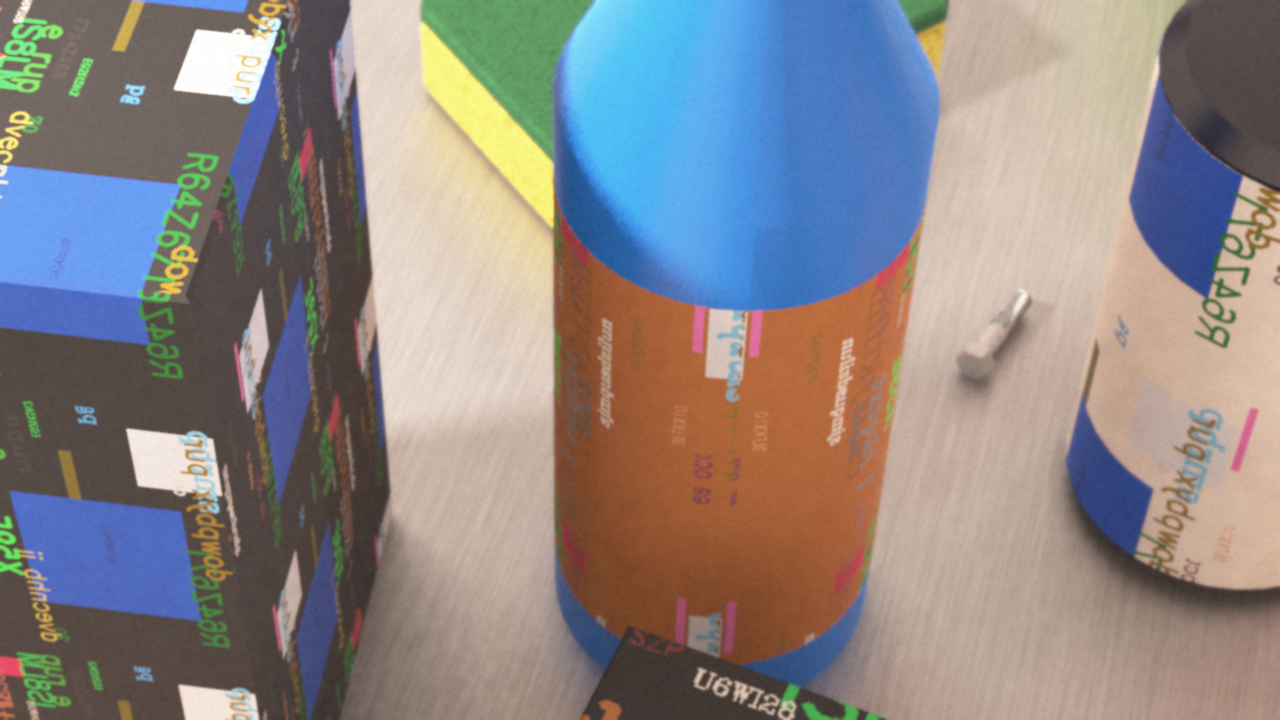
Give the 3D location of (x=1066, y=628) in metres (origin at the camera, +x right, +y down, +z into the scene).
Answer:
(0.089, 0.056, 0.520)

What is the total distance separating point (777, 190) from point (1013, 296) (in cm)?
18.7

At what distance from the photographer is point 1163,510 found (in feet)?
1.68

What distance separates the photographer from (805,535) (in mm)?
468

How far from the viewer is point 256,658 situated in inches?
16.31

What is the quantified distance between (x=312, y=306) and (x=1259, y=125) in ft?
0.56

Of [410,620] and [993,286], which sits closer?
[410,620]

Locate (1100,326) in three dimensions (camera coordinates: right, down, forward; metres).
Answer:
(0.094, -0.007, 0.509)

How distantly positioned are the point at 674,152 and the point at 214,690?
0.388 feet

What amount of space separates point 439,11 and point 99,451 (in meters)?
0.25

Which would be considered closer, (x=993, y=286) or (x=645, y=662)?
(x=645, y=662)

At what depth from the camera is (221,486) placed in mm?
375

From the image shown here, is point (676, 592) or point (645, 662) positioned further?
point (676, 592)

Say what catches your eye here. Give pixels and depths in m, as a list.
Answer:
- bolt (993, 336): 0.565 m

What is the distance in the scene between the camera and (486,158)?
1.997 ft

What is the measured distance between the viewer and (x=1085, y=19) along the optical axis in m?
0.65

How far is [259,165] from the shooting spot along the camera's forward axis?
37.6 cm

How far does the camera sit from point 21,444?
373 millimetres
